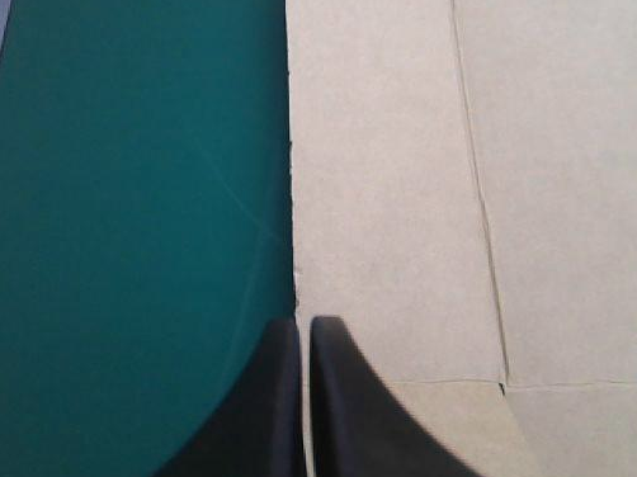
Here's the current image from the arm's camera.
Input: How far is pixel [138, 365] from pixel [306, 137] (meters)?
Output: 0.154
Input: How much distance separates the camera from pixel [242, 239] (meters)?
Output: 0.349
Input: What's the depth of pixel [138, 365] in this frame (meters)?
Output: 0.337
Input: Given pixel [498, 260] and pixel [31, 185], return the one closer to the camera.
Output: pixel [498, 260]
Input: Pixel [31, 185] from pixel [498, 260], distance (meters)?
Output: 0.275
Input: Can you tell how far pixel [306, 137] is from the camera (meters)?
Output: 0.353
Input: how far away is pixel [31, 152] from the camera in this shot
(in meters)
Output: 0.386
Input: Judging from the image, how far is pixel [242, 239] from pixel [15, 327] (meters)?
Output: 0.136
